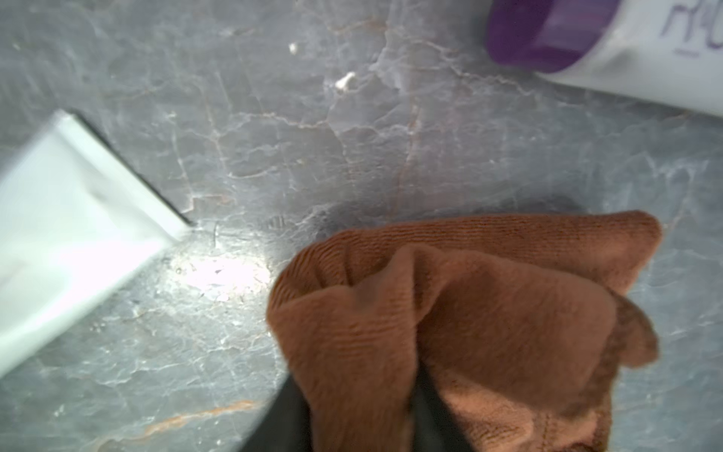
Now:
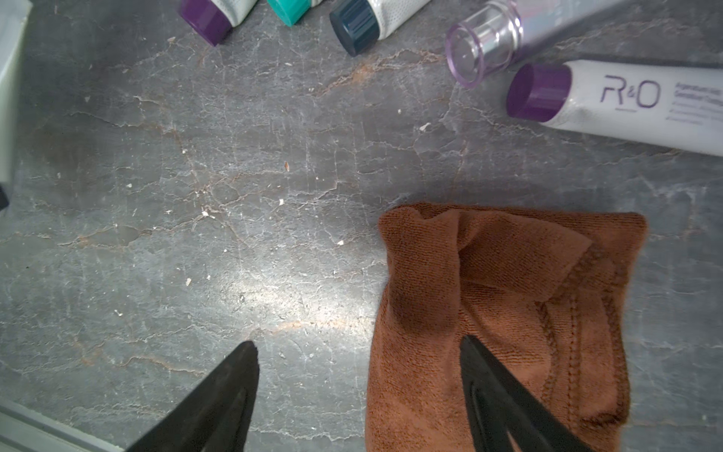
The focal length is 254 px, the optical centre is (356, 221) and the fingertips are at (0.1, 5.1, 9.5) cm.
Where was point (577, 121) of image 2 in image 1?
[609, 71]
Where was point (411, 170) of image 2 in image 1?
[329, 164]
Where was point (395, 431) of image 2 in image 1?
out of view
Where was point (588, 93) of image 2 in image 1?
[647, 18]
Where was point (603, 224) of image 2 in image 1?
[609, 238]
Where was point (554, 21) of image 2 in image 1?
out of view
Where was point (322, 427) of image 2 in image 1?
out of view
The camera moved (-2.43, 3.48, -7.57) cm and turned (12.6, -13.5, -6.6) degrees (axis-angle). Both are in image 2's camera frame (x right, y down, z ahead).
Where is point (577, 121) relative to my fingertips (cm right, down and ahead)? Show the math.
Same point in image 1: (609, 71)
Lens distortion: small
Corrected for the turn = (609, 71) rotated by (-12.6, 13.5, 6.6) degrees = (745, 142)
Parallax in x = 745 - 577 = 168 px
Pixels from centre = 745 - 356 = 389 px
Depth = (focal length * move right - pixels from centre * move ahead) / parallax = (254 * (-2.43) - 389 * (-7.57)) / 168 = (-617.22 - (-2944.73)) / 168 = 2327.51 / 168 = 13.9 cm
Right of the camera ~ 12.2 cm
Down from the camera ~ -5.1 cm
Offset = (right, down, depth) - fingertips = (12.2, -5.1, 13.9) - (0.1, 5.1, 9.5) = (12.1, -10.2, 4.4) cm
Between the fingers? no
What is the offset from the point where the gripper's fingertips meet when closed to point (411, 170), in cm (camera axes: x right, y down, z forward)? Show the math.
Same point in image 1: (329, 164)
Lens distortion: small
Corrected for the turn = (329, 164) rotated by (-12.6, 13.5, 6.6) degrees = (393, 222)
Parallax in y = 222 - 170 = 52 px
Pixels from centre = 222 - 221 = 1 px
Depth = (focal length * move down - pixels from centre * move ahead) / parallax = (254 * 3.48 - 1 * (-7.57)) / 52 = (883.92 - (-7.57)) / 52 = 891.49 / 52 = 17.1 cm
Right of the camera ~ 3.8 cm
Down from the camera ~ -3.2 cm
Offset = (right, down, depth) - fingertips = (3.8, -3.2, 17.1) - (0.1, 5.1, 9.5) = (3.7, -8.3, 7.6) cm
Between the fingers? no
